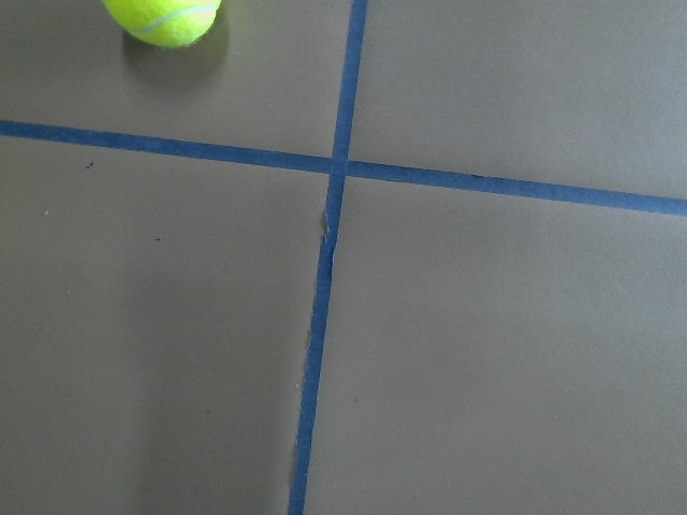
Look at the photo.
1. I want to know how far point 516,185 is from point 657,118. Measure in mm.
99 mm.
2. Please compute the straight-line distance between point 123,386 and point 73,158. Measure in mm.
152 mm.
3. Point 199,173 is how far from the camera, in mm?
320 mm.
